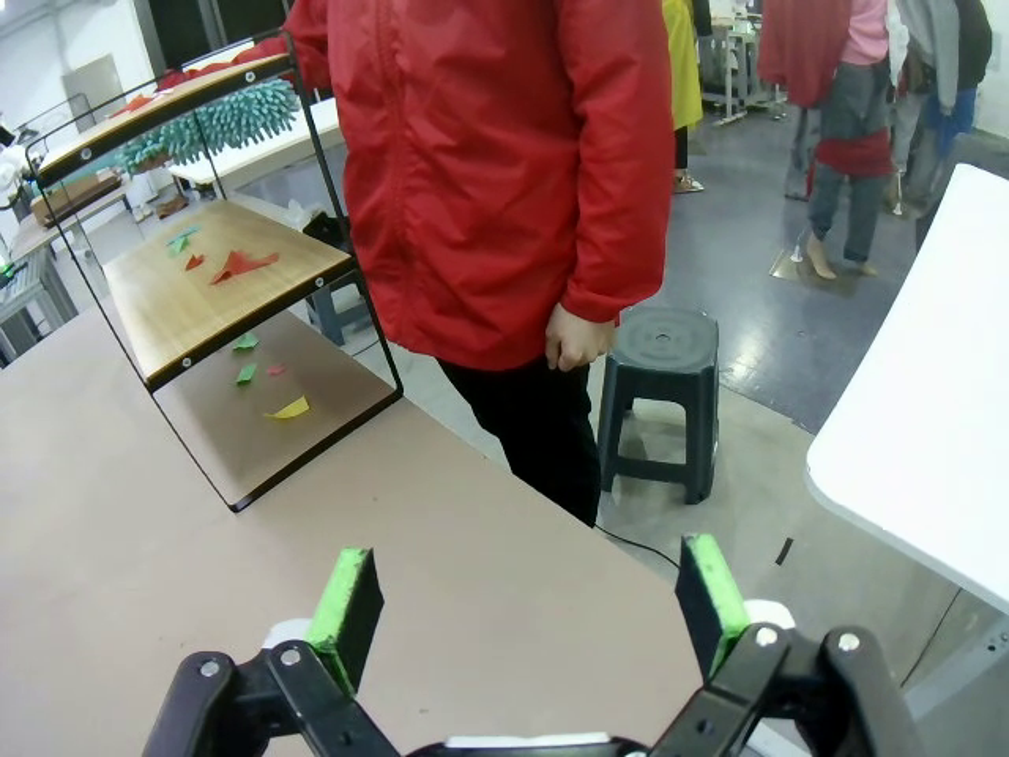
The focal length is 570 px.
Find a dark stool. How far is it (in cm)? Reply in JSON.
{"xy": [662, 395], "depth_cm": 128.6}
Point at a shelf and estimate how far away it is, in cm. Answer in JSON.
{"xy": [205, 284], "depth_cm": 48.8}
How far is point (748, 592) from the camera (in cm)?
117.0
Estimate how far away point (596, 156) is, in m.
0.51
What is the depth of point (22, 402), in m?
0.72
